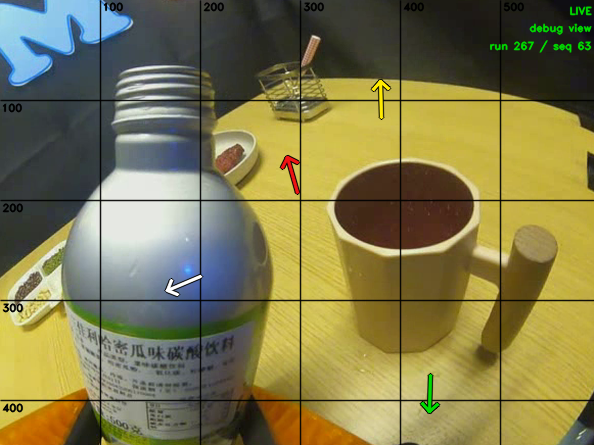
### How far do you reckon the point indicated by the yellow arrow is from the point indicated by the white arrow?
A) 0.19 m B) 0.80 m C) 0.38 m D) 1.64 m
B) 0.80 m

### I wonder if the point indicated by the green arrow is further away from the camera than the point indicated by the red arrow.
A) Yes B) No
B) No

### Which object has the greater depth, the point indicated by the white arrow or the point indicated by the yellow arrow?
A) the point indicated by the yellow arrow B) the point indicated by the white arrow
A) the point indicated by the yellow arrow

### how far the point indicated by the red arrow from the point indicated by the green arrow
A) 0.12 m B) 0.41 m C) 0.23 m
B) 0.41 m

